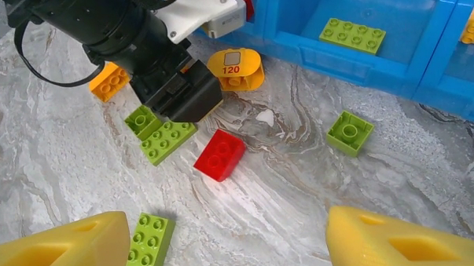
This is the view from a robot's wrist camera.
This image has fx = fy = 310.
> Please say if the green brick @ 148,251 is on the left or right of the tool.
Left for the green brick @ 148,251.
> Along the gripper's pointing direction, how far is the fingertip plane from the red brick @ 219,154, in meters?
About 0.19 meters, forward only.
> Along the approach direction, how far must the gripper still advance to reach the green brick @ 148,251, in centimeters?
About 13 centimeters.
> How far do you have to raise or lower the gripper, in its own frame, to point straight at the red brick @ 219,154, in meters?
You'd move 0.10 meters down.
